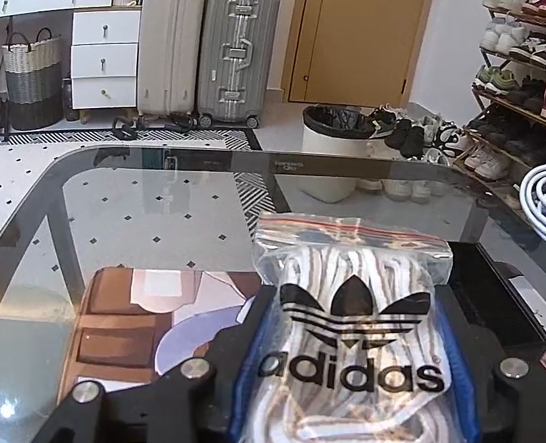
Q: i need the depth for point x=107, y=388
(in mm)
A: approximately 227 mm
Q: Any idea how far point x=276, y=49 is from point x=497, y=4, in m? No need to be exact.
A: approximately 1.33 m
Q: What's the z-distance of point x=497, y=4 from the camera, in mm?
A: approximately 1335 mm
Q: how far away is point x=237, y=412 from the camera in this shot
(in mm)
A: approximately 75 mm
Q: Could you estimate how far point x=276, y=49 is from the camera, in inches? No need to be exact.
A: approximately 87 in
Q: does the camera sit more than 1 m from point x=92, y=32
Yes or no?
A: yes
